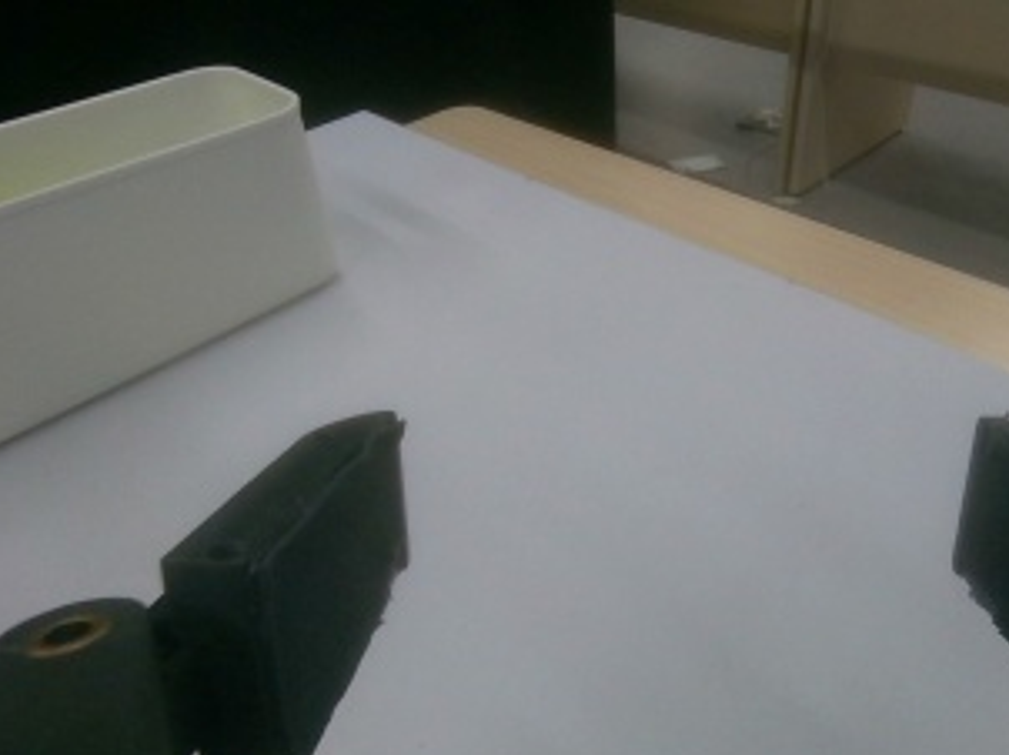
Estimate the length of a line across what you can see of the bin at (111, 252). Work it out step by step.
Real size ≈ 13.5 cm
Edges: (52, 112), (128, 378)
Size in pixels = √((128 - 52)² + (378 - 112)²) = 277 px
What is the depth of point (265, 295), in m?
0.366
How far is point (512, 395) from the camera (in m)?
0.322
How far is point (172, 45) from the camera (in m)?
1.020
